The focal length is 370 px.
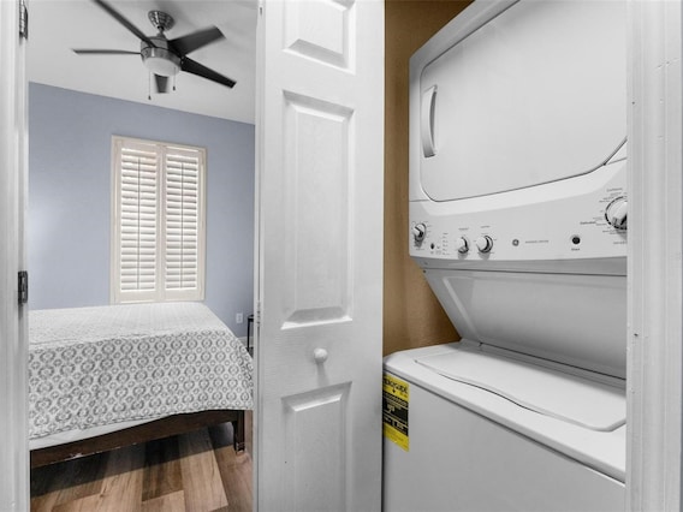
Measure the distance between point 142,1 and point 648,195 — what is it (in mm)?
2918

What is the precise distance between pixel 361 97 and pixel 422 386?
2.92 ft

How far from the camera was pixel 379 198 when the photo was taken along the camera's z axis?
3.93 ft

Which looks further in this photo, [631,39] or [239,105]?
[239,105]

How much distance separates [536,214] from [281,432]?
0.88 m

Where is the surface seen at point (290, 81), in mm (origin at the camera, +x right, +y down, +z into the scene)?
(-144, -490, 1022)

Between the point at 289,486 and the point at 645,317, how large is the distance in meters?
1.00

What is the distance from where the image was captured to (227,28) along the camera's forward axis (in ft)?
8.31

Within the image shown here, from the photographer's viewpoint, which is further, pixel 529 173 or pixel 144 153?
pixel 144 153

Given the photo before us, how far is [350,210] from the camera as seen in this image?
1.15m

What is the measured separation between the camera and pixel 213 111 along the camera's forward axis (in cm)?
406

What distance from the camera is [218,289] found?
429 cm

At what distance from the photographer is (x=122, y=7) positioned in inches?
92.3

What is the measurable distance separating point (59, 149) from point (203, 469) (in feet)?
11.0

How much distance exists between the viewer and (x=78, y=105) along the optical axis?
11.8 feet

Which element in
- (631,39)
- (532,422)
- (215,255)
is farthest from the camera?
(215,255)

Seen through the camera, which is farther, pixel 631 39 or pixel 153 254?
pixel 153 254

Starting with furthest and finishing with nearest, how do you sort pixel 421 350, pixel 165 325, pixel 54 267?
pixel 54 267, pixel 165 325, pixel 421 350

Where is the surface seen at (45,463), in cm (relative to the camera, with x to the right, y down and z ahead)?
(-143, 100, 173)

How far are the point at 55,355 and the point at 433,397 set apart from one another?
6.06ft

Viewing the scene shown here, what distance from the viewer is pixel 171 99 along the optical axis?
376cm

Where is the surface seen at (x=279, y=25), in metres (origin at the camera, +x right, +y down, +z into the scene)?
(-0.17, -0.63, 1.00)

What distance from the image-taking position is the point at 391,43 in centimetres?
134
